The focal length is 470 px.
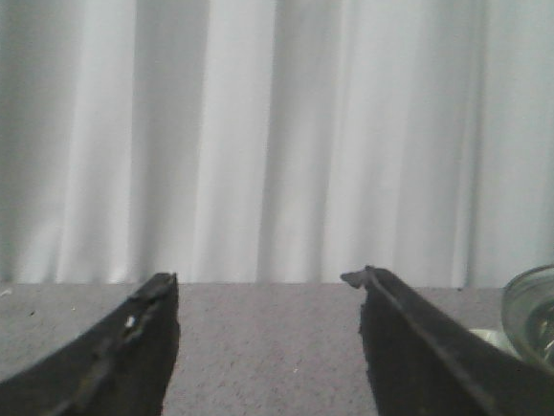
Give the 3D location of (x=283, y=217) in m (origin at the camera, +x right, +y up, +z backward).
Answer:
(0.010, -0.014, -0.677)

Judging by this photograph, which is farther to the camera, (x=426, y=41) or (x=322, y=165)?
(x=322, y=165)

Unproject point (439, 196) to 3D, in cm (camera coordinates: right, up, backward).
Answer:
(22.0, 1.6, -64.3)

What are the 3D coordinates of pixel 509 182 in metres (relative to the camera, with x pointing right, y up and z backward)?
(0.315, 0.035, -0.648)

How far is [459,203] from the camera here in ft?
2.12

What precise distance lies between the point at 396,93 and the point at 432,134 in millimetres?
71

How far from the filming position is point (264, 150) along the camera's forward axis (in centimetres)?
64.0

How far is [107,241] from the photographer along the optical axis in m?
0.68

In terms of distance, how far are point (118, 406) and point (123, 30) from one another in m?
0.60

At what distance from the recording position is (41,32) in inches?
24.25

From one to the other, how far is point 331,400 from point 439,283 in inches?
11.89

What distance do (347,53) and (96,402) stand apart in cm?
61.1

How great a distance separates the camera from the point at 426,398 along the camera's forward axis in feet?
0.26

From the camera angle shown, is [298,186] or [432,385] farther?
[298,186]

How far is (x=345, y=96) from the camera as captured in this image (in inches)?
24.80

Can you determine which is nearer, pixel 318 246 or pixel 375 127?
pixel 375 127

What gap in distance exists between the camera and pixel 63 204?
684 millimetres

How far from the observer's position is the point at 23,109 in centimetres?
64.4

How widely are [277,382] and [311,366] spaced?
0.144 ft

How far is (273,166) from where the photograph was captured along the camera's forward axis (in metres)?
0.65

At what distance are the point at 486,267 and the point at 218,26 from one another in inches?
19.70

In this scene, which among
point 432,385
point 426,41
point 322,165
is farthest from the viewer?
point 322,165

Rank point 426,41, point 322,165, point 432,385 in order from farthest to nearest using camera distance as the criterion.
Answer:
point 322,165 → point 426,41 → point 432,385
